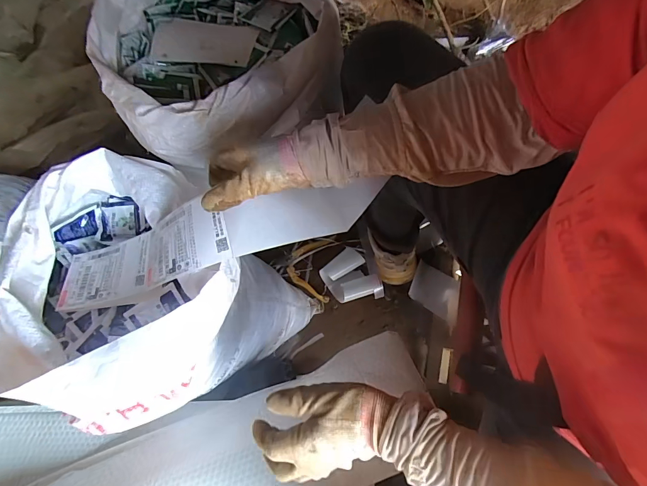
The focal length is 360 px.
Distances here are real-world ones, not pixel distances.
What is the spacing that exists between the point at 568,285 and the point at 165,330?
333 millimetres

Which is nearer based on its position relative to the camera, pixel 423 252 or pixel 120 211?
pixel 120 211

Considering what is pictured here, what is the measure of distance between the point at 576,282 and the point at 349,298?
517mm

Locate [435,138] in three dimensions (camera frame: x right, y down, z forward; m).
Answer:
(0.100, -0.093, 0.320)

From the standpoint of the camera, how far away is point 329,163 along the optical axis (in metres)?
0.324

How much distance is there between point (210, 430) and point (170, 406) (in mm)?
103

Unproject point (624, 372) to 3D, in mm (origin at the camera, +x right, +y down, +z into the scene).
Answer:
(161, 70, 193)

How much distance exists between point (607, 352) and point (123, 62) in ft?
1.998

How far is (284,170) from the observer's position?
0.328m

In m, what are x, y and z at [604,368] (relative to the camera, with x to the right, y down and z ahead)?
(0.159, 0.071, 0.203)

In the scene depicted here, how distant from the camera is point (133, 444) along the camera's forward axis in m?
0.496

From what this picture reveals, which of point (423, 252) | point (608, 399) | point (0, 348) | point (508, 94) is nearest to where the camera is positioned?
point (608, 399)

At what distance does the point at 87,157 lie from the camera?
433mm

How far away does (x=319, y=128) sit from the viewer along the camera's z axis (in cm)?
32.5

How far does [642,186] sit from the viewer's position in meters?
0.190

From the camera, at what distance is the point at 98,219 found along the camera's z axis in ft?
1.656

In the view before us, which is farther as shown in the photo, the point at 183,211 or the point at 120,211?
the point at 120,211

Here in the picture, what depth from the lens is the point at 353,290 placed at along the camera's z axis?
2.401 feet

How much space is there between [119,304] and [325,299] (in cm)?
39.4

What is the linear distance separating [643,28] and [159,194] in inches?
17.34

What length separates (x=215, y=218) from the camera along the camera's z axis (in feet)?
1.173

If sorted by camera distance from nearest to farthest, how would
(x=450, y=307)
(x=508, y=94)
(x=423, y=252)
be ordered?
(x=508, y=94) < (x=450, y=307) < (x=423, y=252)
